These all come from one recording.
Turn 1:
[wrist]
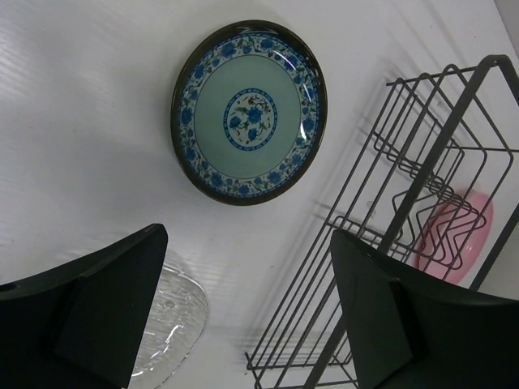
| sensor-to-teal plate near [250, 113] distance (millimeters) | 275 |
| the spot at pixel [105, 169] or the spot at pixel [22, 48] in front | spot at pixel [22, 48] |
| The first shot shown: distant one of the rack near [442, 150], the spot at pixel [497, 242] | spot at pixel [497, 242] |
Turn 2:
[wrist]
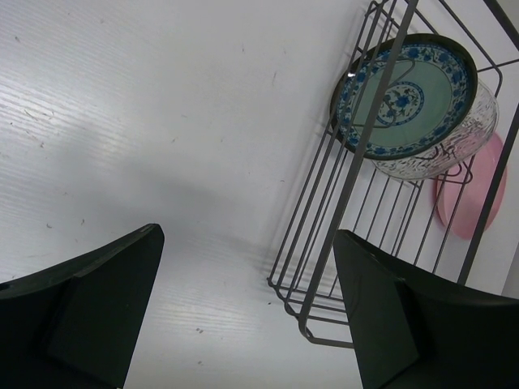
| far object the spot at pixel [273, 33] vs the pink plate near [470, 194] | pink plate near [470, 194] |
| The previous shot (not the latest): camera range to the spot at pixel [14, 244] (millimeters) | 217 |
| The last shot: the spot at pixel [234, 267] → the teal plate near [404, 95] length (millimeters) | 272 |
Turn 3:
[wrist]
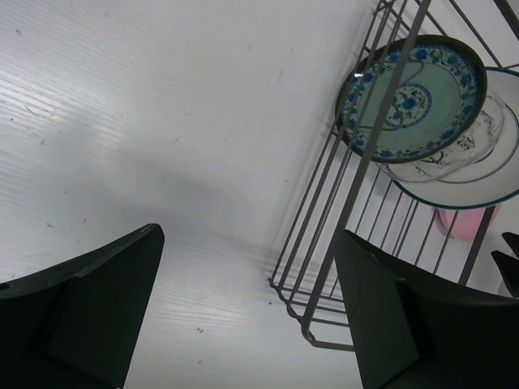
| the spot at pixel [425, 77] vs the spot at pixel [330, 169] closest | spot at pixel [425, 77] |
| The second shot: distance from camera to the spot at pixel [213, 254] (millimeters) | 353 |
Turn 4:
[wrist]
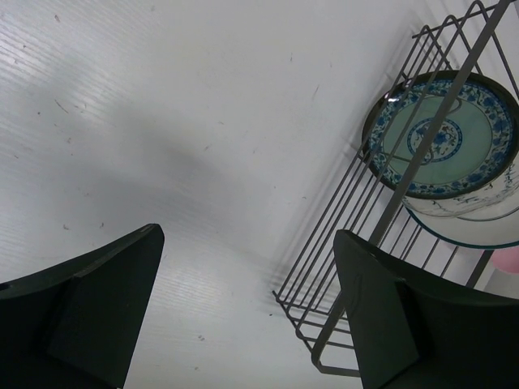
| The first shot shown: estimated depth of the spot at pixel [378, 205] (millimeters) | 426 |
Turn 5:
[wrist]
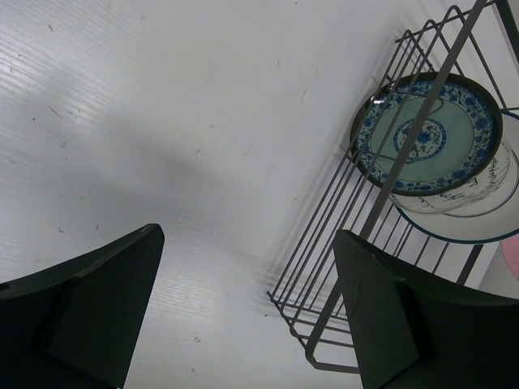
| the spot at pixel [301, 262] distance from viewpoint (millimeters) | 412 |
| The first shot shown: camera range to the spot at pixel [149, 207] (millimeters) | 259 |
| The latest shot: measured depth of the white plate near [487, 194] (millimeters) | 348 |
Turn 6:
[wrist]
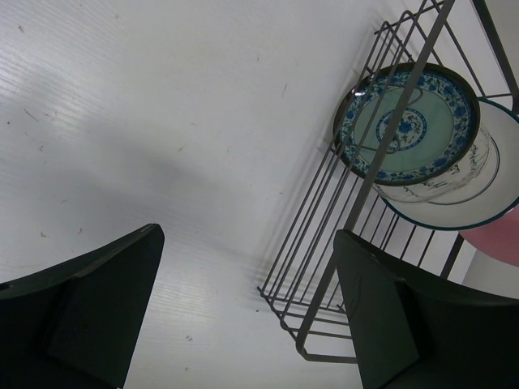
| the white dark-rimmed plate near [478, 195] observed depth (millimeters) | 382 |
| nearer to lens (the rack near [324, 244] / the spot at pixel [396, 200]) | spot at pixel [396, 200] |
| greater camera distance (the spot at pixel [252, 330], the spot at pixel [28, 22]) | spot at pixel [252, 330] |
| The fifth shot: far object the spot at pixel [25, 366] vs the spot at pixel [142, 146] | spot at pixel [142, 146] |
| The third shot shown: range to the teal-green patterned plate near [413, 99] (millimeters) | 345 |
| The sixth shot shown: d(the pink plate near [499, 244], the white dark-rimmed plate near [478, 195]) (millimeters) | 61 |
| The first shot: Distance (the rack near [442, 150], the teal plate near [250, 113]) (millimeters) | 160 |
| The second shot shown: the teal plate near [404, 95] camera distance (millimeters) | 352 |
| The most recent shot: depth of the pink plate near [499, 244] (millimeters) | 371 |
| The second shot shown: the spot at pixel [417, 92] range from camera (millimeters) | 343 |
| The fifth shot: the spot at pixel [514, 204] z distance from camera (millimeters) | 367 |
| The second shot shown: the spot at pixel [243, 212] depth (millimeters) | 363 |
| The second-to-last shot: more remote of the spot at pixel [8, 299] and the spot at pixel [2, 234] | spot at pixel [2, 234] |
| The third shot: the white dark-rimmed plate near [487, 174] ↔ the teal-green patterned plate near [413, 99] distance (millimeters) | 123 |
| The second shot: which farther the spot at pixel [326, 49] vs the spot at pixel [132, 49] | spot at pixel [326, 49] |
